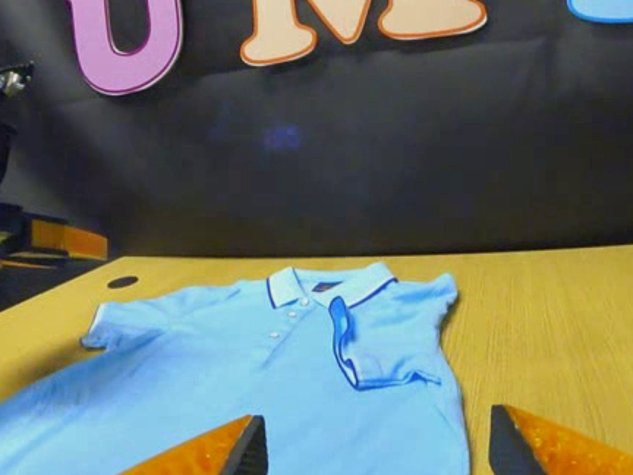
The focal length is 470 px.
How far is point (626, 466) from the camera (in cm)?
9.0
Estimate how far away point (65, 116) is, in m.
0.73
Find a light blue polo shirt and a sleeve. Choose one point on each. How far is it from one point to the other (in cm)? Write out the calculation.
Light blue polo shirt: at (306, 346), depth: about 43.8 cm
Sleeve: at (386, 334), depth: about 43.4 cm
Difference in the image plane: about 7.8 cm
Depth difference = 43.8 - 43.4 = 0.4 cm
Straight-line distance = sqrt(difference in the image plane^2 + depth difference^2) = sqrt(7.8^2 + 0.4^2) = 7.8 cm
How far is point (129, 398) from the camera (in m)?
0.36
